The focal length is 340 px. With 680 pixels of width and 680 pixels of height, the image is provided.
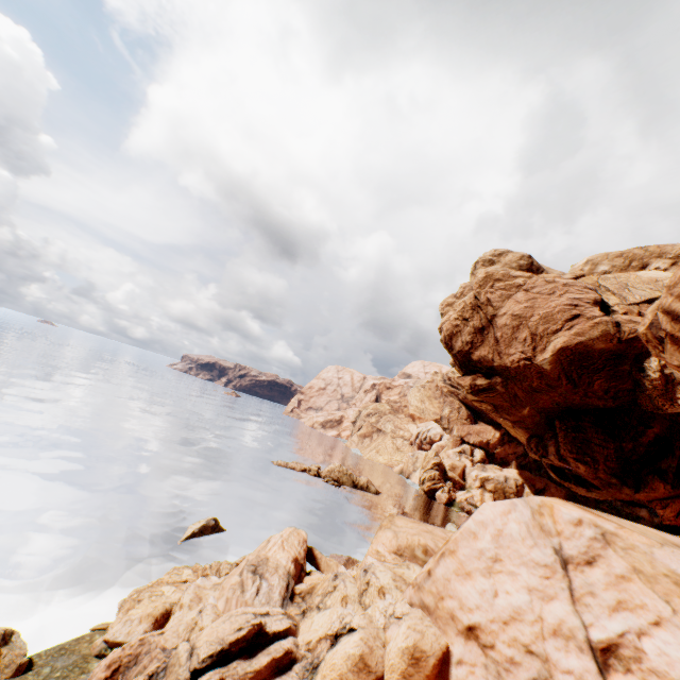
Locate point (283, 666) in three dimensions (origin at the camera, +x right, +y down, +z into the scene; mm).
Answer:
(-1565, 8994, 9359)

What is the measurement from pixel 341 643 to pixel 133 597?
966 centimetres

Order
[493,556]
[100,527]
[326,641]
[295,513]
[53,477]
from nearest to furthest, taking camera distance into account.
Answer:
[493,556] → [326,641] → [100,527] → [53,477] → [295,513]

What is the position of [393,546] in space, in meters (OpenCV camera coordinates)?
(2.05, 7.88, 12.97)

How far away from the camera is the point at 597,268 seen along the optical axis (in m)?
42.8

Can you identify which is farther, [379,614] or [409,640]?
[379,614]

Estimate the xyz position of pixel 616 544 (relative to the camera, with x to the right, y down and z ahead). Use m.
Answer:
(6.84, 5.05, 8.40)

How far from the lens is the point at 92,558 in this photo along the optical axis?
722 inches

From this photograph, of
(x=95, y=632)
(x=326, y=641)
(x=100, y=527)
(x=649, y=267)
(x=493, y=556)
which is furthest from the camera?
(x=649, y=267)

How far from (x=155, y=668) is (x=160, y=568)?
35.0ft

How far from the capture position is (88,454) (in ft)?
107

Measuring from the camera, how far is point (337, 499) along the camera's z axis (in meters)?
43.0

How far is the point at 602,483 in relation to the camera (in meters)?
36.2

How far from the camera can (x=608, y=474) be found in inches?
1377

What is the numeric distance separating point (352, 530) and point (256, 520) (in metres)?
10.2

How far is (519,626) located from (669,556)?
383cm

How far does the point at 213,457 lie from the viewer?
4475cm

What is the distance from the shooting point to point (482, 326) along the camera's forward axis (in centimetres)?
3981

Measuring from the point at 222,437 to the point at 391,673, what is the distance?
183 ft

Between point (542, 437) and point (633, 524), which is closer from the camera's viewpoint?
point (633, 524)

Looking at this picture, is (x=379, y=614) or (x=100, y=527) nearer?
(x=379, y=614)

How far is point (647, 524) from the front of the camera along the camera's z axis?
58125 millimetres

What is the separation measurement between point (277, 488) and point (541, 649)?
119 feet
